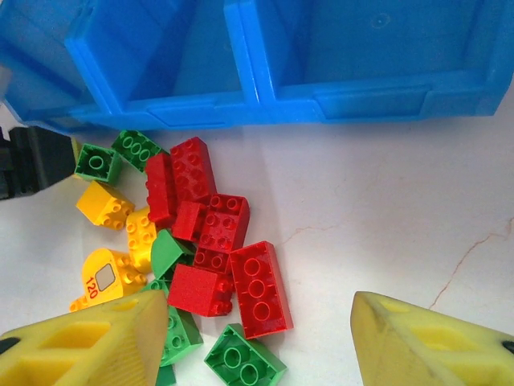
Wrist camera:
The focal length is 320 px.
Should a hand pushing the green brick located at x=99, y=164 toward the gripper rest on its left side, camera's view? yes
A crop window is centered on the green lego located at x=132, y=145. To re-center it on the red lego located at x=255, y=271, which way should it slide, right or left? right
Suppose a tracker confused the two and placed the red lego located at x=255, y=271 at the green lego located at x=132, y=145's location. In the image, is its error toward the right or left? left
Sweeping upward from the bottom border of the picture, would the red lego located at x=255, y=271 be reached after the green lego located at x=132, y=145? no
